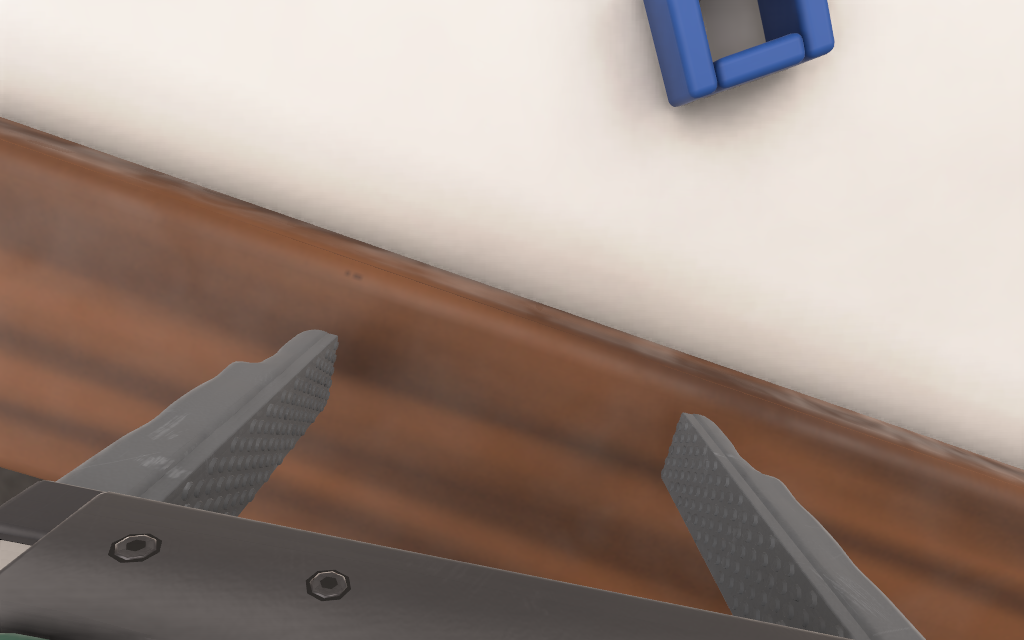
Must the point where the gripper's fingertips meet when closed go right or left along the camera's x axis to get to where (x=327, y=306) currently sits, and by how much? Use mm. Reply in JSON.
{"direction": "left", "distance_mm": 60}

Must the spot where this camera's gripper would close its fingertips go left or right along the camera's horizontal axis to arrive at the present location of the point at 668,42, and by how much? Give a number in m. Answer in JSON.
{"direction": "right", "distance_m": 0.056}

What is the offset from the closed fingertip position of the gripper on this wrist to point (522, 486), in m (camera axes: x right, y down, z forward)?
(0.006, 0.033, 0.026)

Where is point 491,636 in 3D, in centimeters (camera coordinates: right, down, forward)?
(-0.2, 3.4, 6.1)

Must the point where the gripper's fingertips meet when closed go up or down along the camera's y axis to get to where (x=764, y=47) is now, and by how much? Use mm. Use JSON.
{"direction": "up", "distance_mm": 118}

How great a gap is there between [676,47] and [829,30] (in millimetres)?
49

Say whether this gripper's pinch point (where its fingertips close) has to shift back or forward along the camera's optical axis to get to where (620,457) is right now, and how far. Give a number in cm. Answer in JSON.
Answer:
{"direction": "forward", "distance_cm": 2.4}

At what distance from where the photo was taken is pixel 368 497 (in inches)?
8.28

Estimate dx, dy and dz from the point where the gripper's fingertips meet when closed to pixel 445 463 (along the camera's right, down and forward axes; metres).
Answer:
(-0.022, 0.024, 0.024)

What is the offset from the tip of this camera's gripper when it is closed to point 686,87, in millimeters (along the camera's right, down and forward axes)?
(62, -107, 11)

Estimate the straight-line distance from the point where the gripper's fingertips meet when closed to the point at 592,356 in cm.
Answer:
3.7

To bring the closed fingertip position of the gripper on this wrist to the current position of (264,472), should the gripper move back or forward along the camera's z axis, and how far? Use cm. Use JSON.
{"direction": "back", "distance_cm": 5.3}

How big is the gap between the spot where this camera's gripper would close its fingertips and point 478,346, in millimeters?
25

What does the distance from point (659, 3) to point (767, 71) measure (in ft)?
0.14

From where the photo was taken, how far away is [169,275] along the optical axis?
0.19m

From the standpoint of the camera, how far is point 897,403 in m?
0.25

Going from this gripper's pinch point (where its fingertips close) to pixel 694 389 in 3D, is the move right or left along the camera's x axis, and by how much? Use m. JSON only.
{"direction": "right", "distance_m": 0.067}

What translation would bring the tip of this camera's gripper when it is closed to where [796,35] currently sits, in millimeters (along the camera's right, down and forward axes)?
(96, -122, 5)

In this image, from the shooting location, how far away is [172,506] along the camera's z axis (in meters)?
0.07
